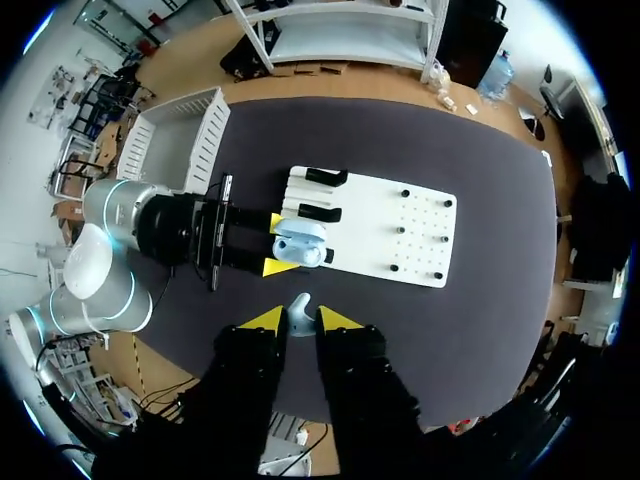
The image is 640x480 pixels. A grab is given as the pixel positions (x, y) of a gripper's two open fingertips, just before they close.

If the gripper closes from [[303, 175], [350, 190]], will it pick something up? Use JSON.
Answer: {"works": true}

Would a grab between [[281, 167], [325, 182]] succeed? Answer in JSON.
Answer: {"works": false, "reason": "finger_hits_object"}

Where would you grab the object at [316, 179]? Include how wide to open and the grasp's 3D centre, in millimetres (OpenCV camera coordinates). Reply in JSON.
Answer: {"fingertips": [[303, 179], [351, 178]], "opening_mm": 79, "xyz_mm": [32, -89, 338]}

